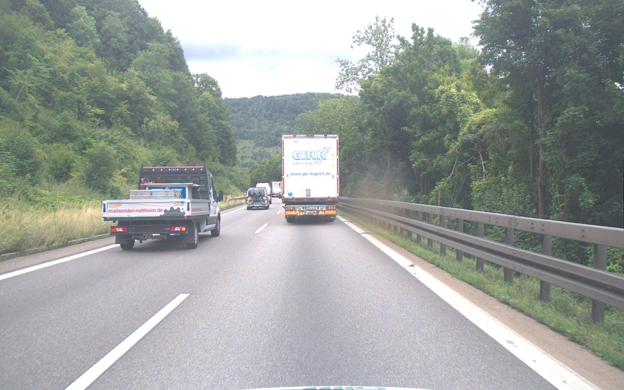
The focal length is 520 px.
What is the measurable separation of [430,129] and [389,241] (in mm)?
17287

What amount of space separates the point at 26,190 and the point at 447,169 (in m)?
21.6

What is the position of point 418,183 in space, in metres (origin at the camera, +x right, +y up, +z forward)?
(8.15, 0.67, 42.02)

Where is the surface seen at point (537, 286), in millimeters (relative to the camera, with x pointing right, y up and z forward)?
(3370, -1385, 8019)

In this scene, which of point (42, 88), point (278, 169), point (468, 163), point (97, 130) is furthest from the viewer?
point (42, 88)

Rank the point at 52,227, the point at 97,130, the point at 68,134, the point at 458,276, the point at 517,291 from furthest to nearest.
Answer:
the point at 97,130 → the point at 68,134 → the point at 52,227 → the point at 458,276 → the point at 517,291

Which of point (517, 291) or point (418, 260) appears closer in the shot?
point (517, 291)

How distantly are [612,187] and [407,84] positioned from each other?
59.0 ft

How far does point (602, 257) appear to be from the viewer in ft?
19.8

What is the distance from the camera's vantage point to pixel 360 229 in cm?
2094

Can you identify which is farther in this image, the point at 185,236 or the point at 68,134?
the point at 68,134

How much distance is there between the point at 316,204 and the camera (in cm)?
2666

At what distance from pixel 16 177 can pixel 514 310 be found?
20888mm

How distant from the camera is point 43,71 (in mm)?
64910

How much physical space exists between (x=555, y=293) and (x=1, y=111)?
2727 inches

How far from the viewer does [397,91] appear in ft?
113

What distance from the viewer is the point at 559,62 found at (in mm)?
16658

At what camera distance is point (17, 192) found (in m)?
21.8

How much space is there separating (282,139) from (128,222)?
11182mm

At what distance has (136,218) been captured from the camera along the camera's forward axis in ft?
39.5

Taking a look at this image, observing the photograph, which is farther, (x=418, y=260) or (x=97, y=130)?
(x=97, y=130)

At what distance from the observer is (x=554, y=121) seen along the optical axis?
1674 cm

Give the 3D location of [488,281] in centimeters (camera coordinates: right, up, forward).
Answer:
(282, -140, 861)
